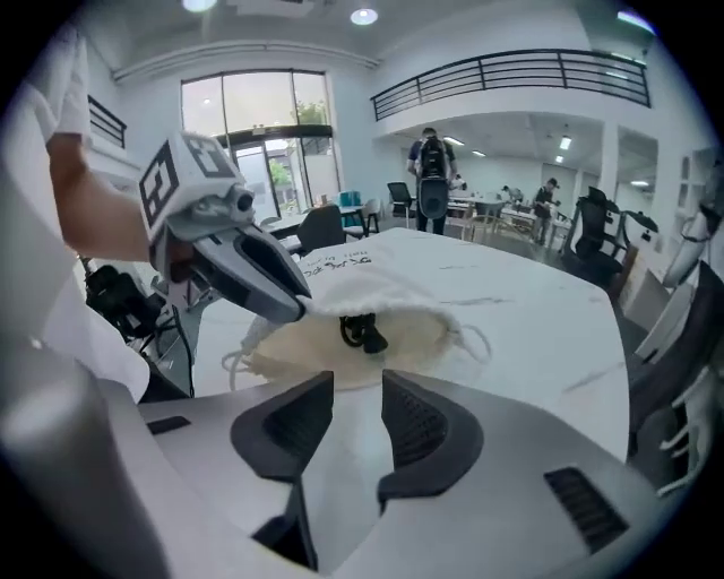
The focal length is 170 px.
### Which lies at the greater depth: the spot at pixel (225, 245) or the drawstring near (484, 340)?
drawstring near (484, 340)

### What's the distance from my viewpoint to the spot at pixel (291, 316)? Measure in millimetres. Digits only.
135

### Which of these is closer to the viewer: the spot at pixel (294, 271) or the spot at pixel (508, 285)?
spot at pixel (294, 271)

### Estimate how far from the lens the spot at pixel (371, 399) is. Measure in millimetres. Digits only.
157

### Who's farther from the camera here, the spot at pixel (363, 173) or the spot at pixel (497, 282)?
spot at pixel (363, 173)

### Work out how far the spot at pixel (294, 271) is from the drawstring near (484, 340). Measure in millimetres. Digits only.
246

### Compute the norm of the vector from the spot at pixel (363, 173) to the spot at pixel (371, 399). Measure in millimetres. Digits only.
5447

